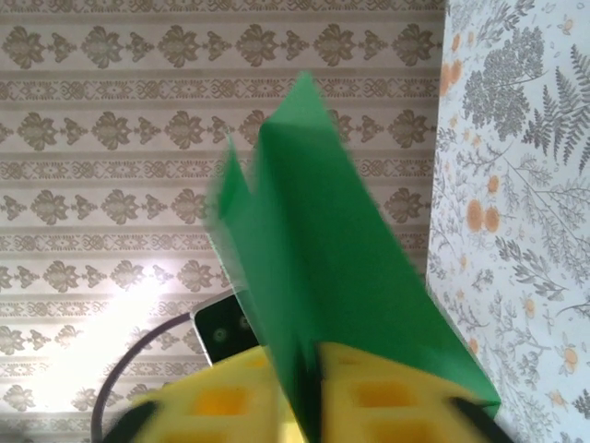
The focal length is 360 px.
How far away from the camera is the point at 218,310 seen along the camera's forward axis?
0.758 feet

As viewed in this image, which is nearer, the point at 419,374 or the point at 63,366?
the point at 419,374

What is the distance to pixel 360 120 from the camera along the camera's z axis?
64.4 centimetres

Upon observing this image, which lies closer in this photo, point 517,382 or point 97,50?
point 517,382

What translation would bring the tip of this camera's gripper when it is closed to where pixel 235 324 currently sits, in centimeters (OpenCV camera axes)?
(-4.2, 3.1, 14.0)

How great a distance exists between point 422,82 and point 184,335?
0.684m

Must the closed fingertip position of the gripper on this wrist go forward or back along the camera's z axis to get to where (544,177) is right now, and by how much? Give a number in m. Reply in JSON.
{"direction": "forward", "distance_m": 0.222}

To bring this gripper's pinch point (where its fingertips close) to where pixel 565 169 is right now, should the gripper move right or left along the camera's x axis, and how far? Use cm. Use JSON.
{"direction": "right", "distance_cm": 21.7}

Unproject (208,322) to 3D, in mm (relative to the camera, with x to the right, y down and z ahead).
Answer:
(-57, 64, 228)

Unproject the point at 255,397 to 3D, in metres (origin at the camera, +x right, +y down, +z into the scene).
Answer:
(-0.008, 0.032, 0.064)

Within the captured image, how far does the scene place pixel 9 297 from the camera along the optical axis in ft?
2.400

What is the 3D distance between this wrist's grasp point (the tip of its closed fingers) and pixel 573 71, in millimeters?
325

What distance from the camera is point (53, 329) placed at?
75.1cm

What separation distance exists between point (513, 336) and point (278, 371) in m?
0.377

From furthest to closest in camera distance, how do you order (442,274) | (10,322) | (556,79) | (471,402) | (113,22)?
(10,322) → (113,22) → (442,274) → (556,79) → (471,402)

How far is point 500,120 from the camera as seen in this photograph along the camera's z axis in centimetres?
38.3

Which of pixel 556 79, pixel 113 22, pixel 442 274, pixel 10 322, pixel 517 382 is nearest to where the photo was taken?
pixel 556 79

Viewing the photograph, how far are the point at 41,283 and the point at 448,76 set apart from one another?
0.839 metres

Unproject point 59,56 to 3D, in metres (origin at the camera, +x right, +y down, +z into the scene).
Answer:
(-0.417, -0.287, 0.622)

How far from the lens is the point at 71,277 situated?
28.36 inches

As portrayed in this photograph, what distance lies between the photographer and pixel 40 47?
618mm

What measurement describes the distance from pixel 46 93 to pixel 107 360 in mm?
544

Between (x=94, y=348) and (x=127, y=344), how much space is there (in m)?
0.074

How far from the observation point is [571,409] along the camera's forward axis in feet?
0.942

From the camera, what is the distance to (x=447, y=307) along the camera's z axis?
0.527 meters

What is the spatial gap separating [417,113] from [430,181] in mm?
127

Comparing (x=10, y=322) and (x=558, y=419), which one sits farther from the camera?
(x=10, y=322)
